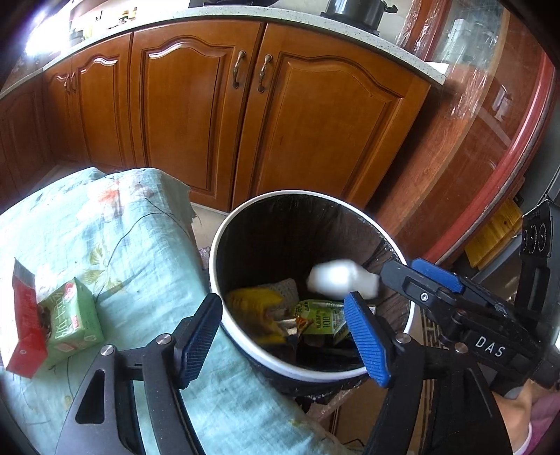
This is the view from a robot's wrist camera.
Input: depth of the spot at (462, 166)
Output: 368 mm
Input: I need to know: is the spot at (337, 216) over 500 mm from the camera?
Output: no
Input: What's the as-the-crow-flies distance from the spot at (337, 216) to the spot at (299, 211)?
Output: 43 mm
Input: How far away from the viewer does the spot at (379, 348) sit?
Output: 69 mm
Input: Judge whether the spot at (373, 250) lies more than 440 mm away from the camera.
Output: no
